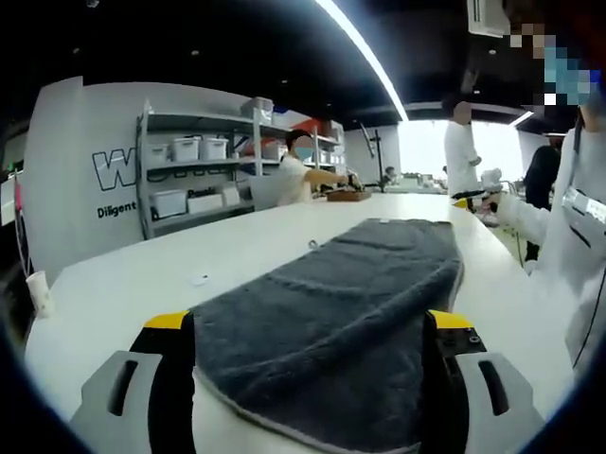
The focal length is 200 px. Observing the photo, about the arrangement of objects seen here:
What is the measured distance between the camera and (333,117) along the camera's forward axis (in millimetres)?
5123

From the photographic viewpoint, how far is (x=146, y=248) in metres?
0.571

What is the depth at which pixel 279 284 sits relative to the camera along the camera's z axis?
30.3 centimetres

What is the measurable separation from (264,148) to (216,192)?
1.004m

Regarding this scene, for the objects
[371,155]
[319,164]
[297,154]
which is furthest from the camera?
[319,164]

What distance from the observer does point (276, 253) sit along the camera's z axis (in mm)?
463

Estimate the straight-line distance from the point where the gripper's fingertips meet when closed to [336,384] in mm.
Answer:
83

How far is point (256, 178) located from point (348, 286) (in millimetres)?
1638

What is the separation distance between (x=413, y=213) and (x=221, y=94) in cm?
327.6

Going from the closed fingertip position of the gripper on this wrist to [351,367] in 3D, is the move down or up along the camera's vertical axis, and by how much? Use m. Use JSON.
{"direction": "down", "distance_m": 0.073}

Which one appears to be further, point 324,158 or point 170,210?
point 324,158

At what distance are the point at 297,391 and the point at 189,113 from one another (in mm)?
2412

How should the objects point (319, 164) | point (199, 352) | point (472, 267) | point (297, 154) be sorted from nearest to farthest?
point (199, 352)
point (472, 267)
point (297, 154)
point (319, 164)

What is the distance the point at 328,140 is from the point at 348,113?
64.12 inches

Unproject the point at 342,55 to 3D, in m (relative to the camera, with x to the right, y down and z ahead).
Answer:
(0.569, -2.751, 2.310)

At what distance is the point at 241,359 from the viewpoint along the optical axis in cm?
15.1

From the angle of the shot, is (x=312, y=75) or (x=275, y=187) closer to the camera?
(x=275, y=187)

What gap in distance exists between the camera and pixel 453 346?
0.063 m

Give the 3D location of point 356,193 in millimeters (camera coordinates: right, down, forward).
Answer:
(355, -237, 1394)

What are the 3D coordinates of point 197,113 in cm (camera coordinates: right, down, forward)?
(-122.5, -127.1, 173.9)

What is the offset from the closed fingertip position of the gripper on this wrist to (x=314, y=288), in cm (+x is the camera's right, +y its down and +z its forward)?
(1.4, 3.9, 15.8)

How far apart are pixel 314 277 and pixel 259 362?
18.0 centimetres

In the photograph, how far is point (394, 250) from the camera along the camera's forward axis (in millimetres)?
398

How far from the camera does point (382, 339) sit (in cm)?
16.6

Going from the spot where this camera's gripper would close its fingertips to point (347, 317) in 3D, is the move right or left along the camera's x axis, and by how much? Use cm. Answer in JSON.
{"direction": "right", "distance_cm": 4.9}

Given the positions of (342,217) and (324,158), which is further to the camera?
(324,158)

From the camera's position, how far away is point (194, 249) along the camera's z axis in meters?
0.532
